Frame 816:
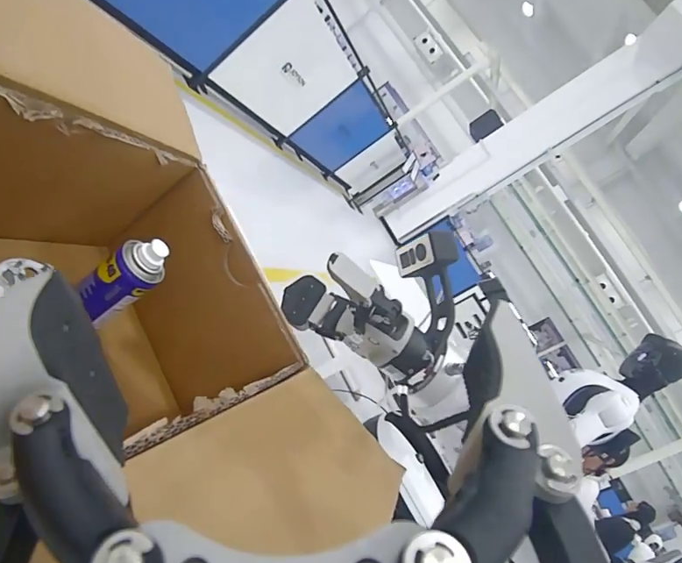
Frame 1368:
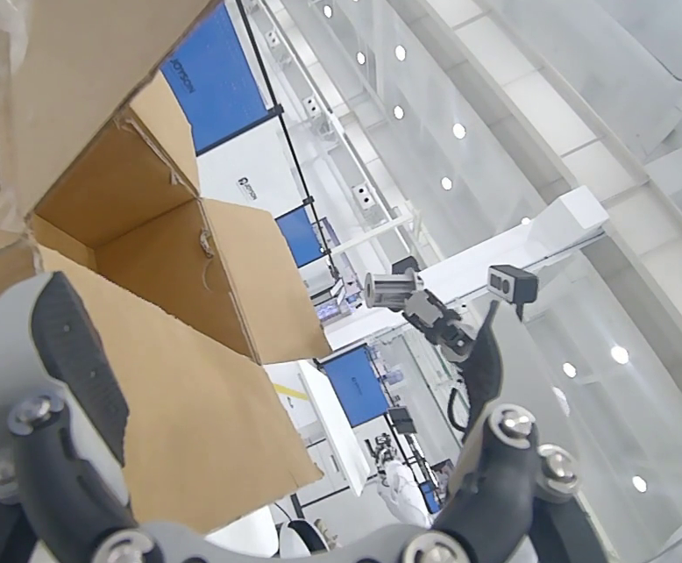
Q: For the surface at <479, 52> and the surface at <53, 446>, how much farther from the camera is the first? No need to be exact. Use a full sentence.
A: The depth of the surface at <479, 52> minus the depth of the surface at <53, 446> comes out to 4945 millimetres.
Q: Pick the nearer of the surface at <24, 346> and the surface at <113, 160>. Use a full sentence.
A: Out of the surface at <24, 346> and the surface at <113, 160>, closest to the camera is the surface at <24, 346>.
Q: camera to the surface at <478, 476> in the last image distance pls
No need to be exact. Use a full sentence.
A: The scene depth at the surface at <478, 476> in the last image is 78 millimetres.
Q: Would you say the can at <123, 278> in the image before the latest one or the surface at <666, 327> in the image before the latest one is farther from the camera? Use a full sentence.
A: Of the pair the can at <123, 278> in the image before the latest one and the surface at <666, 327> in the image before the latest one, the one farther out is the surface at <666, 327> in the image before the latest one.
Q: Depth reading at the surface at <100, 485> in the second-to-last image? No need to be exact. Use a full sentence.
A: Along the camera's viewing axis, the surface at <100, 485> in the second-to-last image is 68 millimetres out.
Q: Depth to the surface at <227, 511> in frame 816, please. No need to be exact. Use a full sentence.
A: Judging by eye, the surface at <227, 511> in frame 816 is 197 millimetres from the camera.
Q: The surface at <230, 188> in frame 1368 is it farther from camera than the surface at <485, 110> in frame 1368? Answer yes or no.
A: no
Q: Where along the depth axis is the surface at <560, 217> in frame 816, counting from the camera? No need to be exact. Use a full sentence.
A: Relative to the camera, the surface at <560, 217> in frame 816 sits at a depth of 6682 millimetres.
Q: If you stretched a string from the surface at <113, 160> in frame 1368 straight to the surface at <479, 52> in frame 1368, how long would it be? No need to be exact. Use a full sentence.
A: The surface at <113, 160> in frame 1368 and the surface at <479, 52> in frame 1368 sit about 5564 millimetres from each other.
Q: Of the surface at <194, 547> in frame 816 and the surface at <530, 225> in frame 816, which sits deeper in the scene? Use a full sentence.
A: For the surface at <194, 547> in frame 816 versus the surface at <530, 225> in frame 816, the deeper object is the surface at <530, 225> in frame 816.
